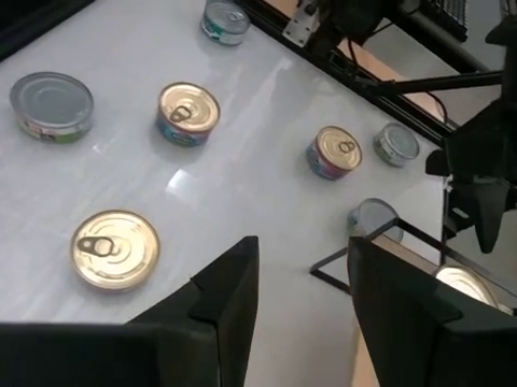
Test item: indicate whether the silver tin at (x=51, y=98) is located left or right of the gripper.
The answer is left.
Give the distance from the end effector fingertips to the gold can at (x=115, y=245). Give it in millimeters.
It's 306 millimetres.
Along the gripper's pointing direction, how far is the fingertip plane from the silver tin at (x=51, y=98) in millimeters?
Around 332 millimetres forward.
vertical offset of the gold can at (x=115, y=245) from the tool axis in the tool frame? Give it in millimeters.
Move the gripper 115 millimetres down.
